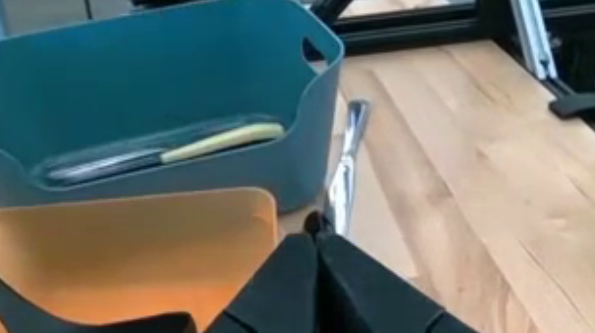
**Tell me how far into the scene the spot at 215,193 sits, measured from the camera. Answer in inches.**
about 15.4 in

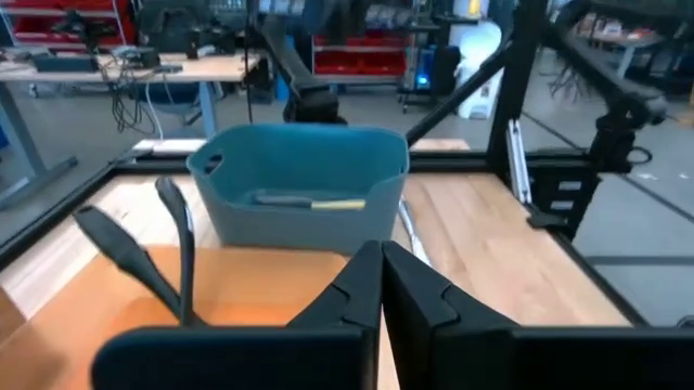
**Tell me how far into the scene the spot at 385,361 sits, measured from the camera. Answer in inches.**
about 12.8 in

